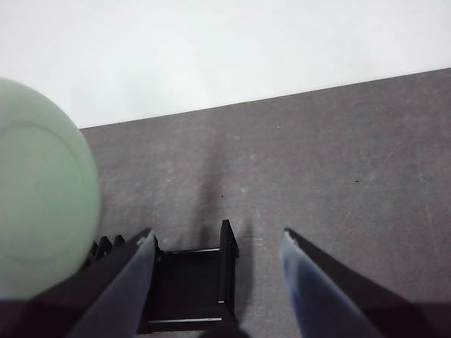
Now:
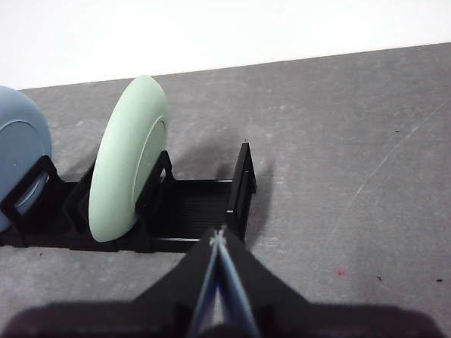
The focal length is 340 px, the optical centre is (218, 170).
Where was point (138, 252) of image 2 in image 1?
[138, 334]
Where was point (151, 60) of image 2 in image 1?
[119, 108]
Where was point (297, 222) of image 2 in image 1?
[279, 288]
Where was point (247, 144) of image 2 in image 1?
[227, 220]
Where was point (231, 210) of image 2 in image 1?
[222, 300]
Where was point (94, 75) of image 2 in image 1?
hidden
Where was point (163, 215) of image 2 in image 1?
[155, 291]
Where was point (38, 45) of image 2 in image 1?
hidden
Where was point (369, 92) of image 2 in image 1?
[329, 137]
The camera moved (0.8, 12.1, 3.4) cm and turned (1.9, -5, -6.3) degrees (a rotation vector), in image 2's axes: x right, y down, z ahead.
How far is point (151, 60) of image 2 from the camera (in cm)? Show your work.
Match in image 1: (119, 108)
Lens distortion: small
With the camera's turn undone = (119, 108) rotated by (-1.9, 5, 6.3) degrees = (157, 112)
Disparity in y = 112 - 60 = 52 px
Pixels from centre = 112 - 170 = -58 px
Depth = (focal length × move down - pixels from centre × move ahead) / disparity = (340 × 12.1 - (-58) × 3.4) / 52 = (4114 - (-197.2)) / 52 = 4311.2 / 52 = 82.9 cm
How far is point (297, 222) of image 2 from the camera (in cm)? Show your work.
Match in image 1: (279, 288)
Lens distortion: small
With the camera's turn undone = (279, 288) rotated by (-1.9, 5, 6.3) degrees = (297, 311)
Disparity in y = 311 - 222 = 89 px
Pixels from centre = 311 - 170 = 141 px
Depth = (focal length × move down - pixels from centre × move ahead) / disparity = (340 × 12.1 - 141 × 3.4) / 89 = (4114 - 479.4) / 89 = 3634.6 / 89 = 40.8 cm
